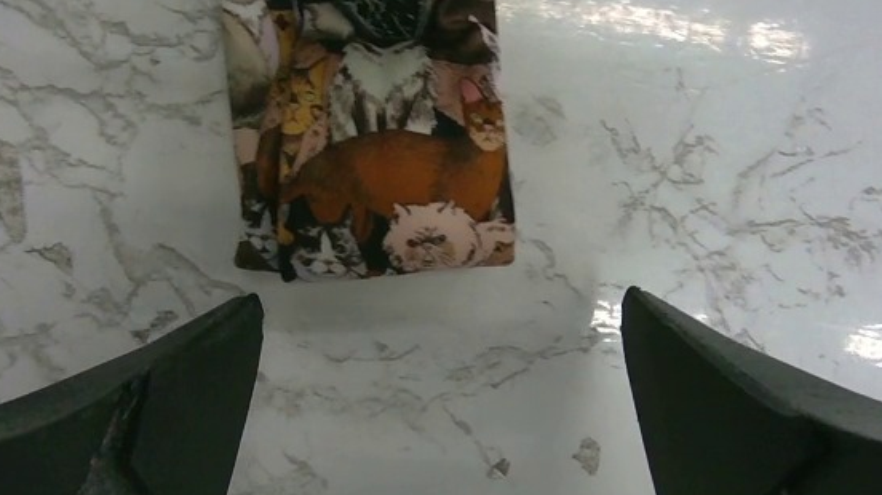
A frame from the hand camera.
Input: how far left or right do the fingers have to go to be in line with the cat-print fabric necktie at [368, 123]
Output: For the fingers to line up with the cat-print fabric necktie at [368, 123], the hand should shift 0.014 m left.
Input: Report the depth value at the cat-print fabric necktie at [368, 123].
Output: The depth of the cat-print fabric necktie at [368, 123] is 0.122 m.
